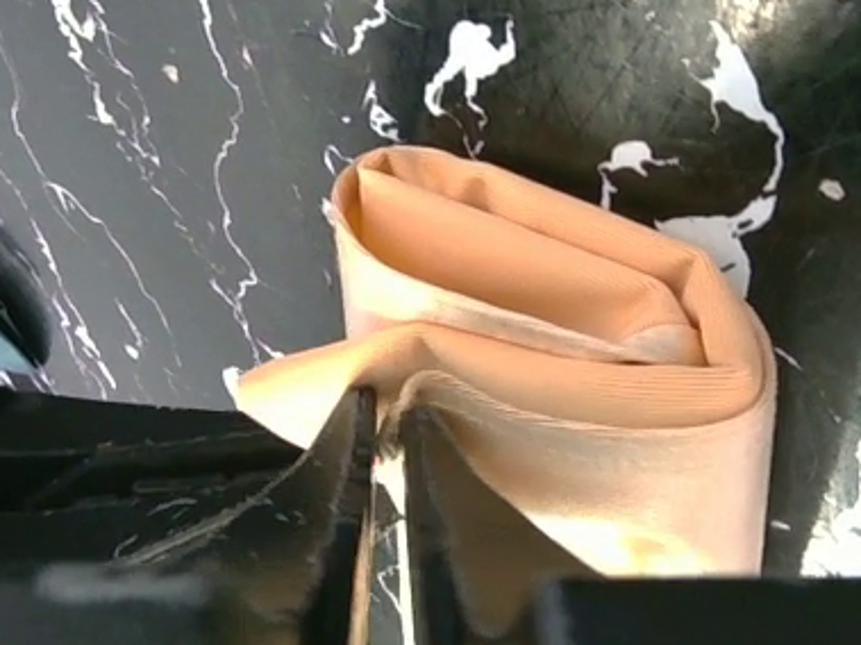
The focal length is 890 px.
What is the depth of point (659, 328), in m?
0.126
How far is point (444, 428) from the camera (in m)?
0.129
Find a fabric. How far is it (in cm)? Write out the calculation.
Position in the image: (587, 355)
Edges: (342, 280), (768, 461)
Apparent size = sqrt((768 - 342)^2 + (461 - 280)^2) = 463 px
Real size ≈ 7.1 cm
Depth = focal length * real size / apparent size = 890 * 7.1 / 463 = 13.6 cm
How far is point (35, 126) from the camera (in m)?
0.250
